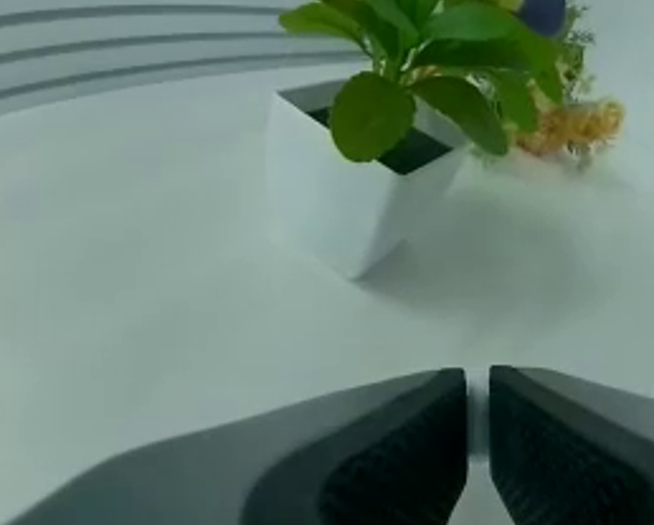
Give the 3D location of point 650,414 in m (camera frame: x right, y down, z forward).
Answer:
(0.065, 0.037, 0.062)

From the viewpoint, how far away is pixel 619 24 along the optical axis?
421mm

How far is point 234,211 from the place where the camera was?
0.197 m

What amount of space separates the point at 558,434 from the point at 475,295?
0.119m

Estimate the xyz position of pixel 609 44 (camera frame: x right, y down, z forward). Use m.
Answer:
(0.454, -0.365, 0.449)

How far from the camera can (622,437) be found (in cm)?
5.8

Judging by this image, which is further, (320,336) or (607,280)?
(607,280)

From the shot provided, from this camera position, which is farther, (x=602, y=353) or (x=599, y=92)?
(x=599, y=92)

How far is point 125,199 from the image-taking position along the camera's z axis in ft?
0.614

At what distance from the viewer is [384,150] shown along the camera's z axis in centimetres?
10.3

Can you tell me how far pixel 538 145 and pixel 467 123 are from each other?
266mm

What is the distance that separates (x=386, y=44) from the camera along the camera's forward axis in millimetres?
110

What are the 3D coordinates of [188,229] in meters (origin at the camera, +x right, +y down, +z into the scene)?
(-0.063, -0.013, 0.183)

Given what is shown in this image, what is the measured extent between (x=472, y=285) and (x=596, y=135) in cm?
22.6

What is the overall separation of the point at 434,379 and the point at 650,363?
0.155m

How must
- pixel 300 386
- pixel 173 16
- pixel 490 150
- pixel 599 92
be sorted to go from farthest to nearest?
pixel 599 92
pixel 173 16
pixel 300 386
pixel 490 150

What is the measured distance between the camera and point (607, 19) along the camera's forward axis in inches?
16.97

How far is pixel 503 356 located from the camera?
161mm

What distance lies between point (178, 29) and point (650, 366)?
396 mm

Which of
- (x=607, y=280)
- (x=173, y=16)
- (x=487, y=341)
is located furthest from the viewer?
(x=173, y=16)

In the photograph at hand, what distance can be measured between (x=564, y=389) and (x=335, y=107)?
9.7 centimetres

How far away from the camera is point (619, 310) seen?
19.1 centimetres

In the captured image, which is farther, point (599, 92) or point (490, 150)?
point (599, 92)
